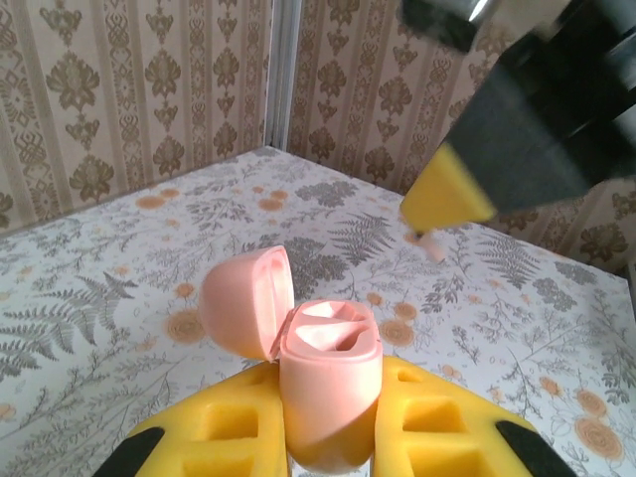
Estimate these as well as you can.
what's the real distance point (32, 104) to point (443, 114) roughly 62.5 cm
how far apart point (362, 357) and point (158, 18) roughly 65.5 cm
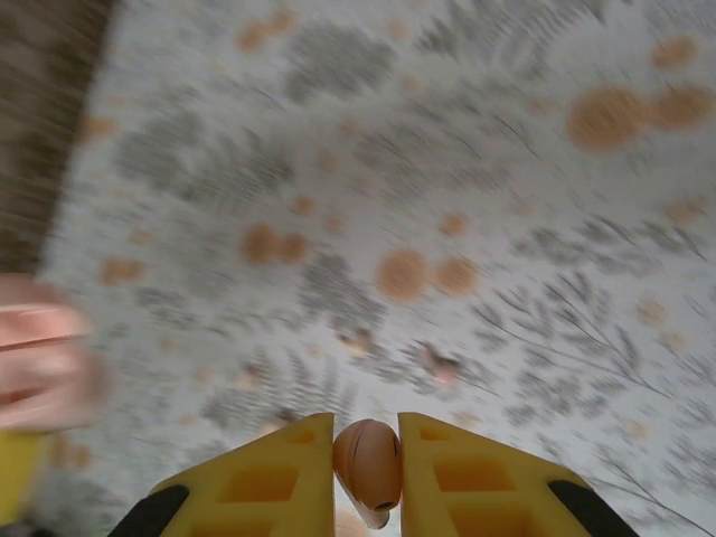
what's the real distance point (45, 349) to point (653, 500) roughly 29.2 cm
how far apart point (231, 433) and point (369, 444) roughly 33.3 cm
